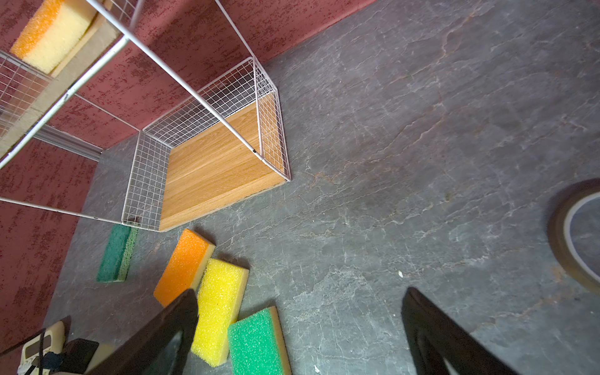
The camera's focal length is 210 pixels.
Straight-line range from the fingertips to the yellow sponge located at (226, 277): twenty-five centimetres.
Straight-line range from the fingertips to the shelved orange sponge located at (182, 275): thirty-three centimetres.
